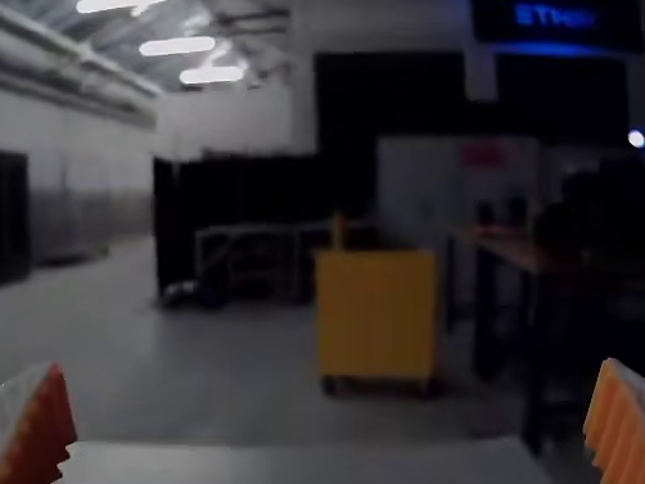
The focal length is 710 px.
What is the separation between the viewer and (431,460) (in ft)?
3.779

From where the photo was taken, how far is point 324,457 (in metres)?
1.179

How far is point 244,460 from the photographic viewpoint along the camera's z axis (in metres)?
1.167

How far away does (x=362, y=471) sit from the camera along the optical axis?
1106mm

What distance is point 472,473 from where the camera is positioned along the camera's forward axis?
42.64 inches

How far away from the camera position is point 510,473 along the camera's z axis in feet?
3.497

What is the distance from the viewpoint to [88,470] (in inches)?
41.97

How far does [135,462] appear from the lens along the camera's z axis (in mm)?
1128
